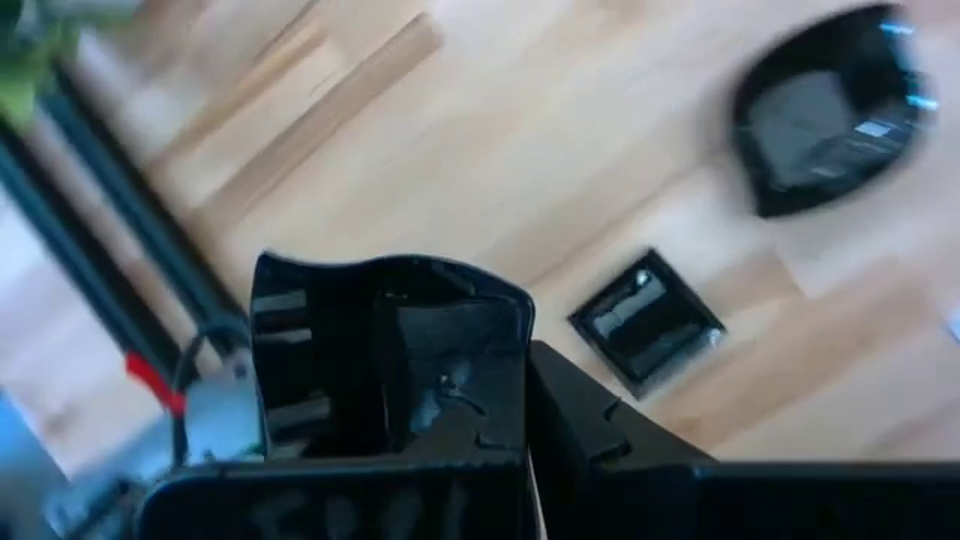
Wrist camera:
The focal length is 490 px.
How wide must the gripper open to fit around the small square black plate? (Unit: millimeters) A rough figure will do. The physical width of the small square black plate comes out to 61 mm.
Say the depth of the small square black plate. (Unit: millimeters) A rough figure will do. From the viewpoint of this photo, the small square black plate is 274 mm away.
